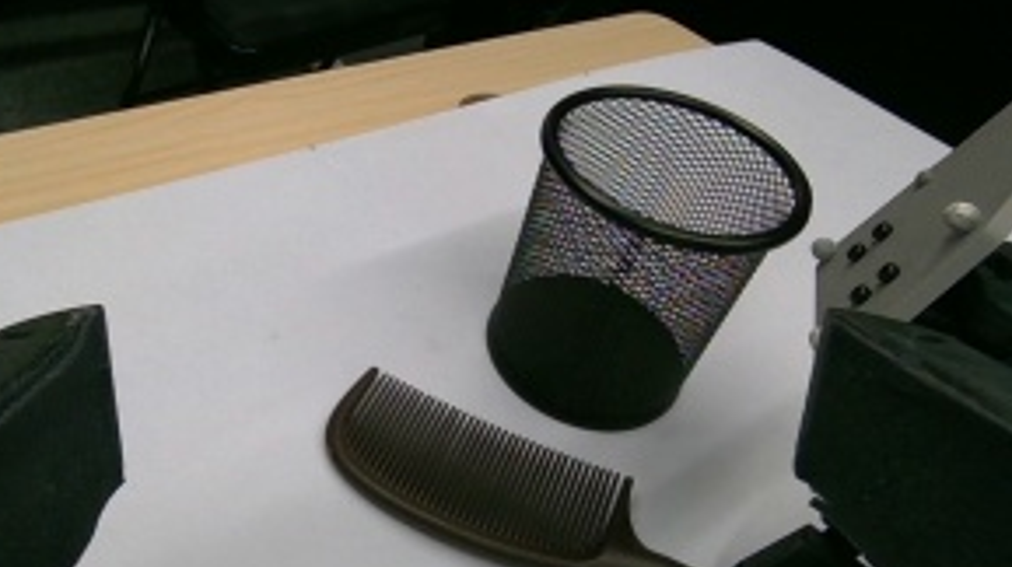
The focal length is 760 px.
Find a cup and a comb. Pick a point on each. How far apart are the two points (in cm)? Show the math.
Cup: pixel (670, 197), depth: about 29.7 cm
Comb: pixel (530, 505), depth: about 26.1 cm
Gap in the image plane: about 12.8 cm
Depth gap = 29.7 - 26.1 = 3.6 cm
Total distance = sqrt(gap in the image plane^2 + depth gap^2) = sqrt(12.8^2 + 3.6^2) = 13.3 cm
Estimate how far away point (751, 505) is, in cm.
28.1
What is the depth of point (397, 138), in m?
0.412
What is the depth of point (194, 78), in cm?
150.3
